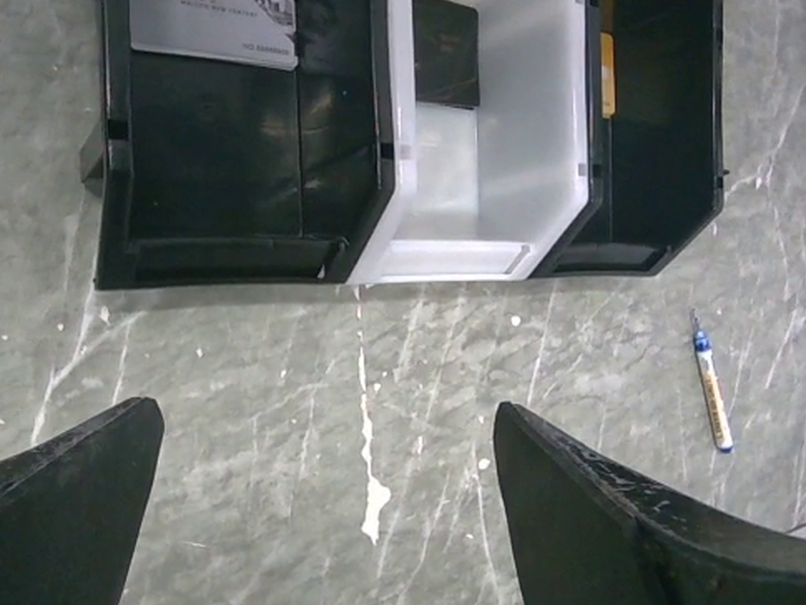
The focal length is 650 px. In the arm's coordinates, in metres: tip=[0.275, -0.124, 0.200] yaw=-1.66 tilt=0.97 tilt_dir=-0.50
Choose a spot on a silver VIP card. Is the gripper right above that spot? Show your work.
Silver VIP card: pixel (215, 0)
Spot straight below the gripper: (161, 371)
Offset right in the image ~ 0.024 m
Offset up in the image ~ 0.182 m
Image right, in the arm's axes = (cos(yaw), sin(yaw)) = (cos(-1.66), sin(-1.66)) = (-0.089, -0.996)
Image up, in the arm's axes = (-sin(yaw), cos(yaw)) = (0.996, -0.089)
Move = offset right * image right + offset up * image up = 0.024 * (-0.089, -0.996) + 0.182 * (0.996, -0.089) = (0.179, -0.040) m
Target = tip + move = (0.275, -0.124) + (0.179, -0.040) = (0.454, -0.164) m
Distance to move = sqrt(0.179**2 + (-0.040)**2) = 0.183 m
Lined up (within 0.02 m)? 0.183 >= 0.02, so no
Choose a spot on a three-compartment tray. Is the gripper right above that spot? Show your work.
Three-compartment tray: pixel (238, 256)
Spot straight below the gripper: (161, 371)
Offset right in the image ~ 0.026 m
Offset up in the image ~ 0.054 m
Image right, in the arm's axes = (cos(yaw), sin(yaw)) = (cos(-1.66), sin(-1.66)) = (-0.089, -0.996)
Image up, in the arm's axes = (-sin(yaw), cos(yaw)) = (0.996, -0.089)
Move = offset right * image right + offset up * image up = 0.026 * (-0.089, -0.996) + 0.054 * (0.996, -0.089) = (0.051, -0.031) m
Target = tip + move = (0.275, -0.124) + (0.051, -0.031) = (0.326, -0.155) m
Distance to move = sqrt(0.051**2 + (-0.031)**2) = 0.060 m
Lined up (within 0.02 m)? 0.060 >= 0.02, so no
